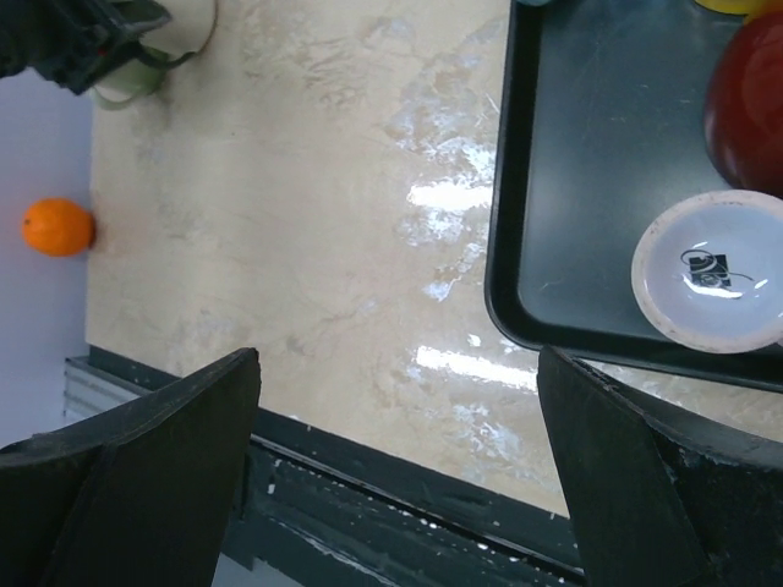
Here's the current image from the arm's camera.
Query: Measuring in pixels up from the bottom edge of the photo, is the white ceramic mug at pixel x=707, y=259 at a greater height than the red glazed mug at pixel x=743, y=110?
Result: no
Query: Which way should the gripper drift, right or left, to bump into the black plastic tray at pixel x=602, y=146?
Result: right
Query: Suppose the red glazed mug at pixel x=743, y=110 gets flicked horizontally so it leaves the picture as soon as possible. Does it go right or left?
Result: right
Query: To centre the red glazed mug at pixel x=743, y=110 in view, should the wrist camera pan left or right?
Result: right
